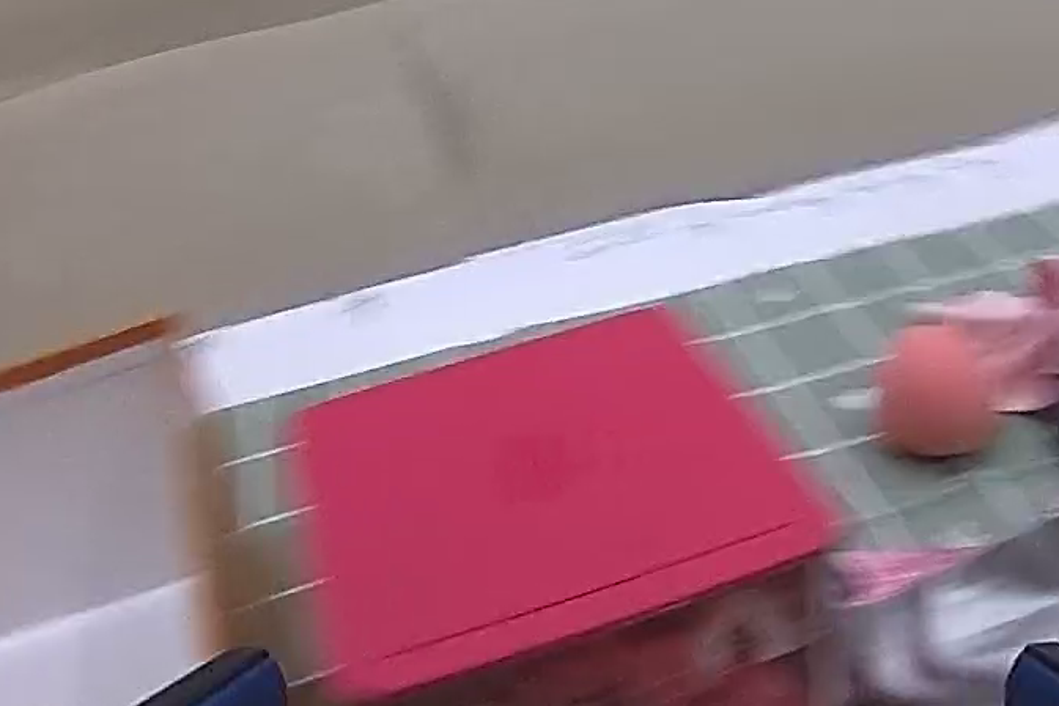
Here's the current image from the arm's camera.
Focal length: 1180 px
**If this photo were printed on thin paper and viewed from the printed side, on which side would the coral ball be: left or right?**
Right

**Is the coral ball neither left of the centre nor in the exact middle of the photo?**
Yes

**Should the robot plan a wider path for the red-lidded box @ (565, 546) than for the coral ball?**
Yes

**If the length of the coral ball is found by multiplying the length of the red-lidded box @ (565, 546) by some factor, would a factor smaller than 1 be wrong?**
No

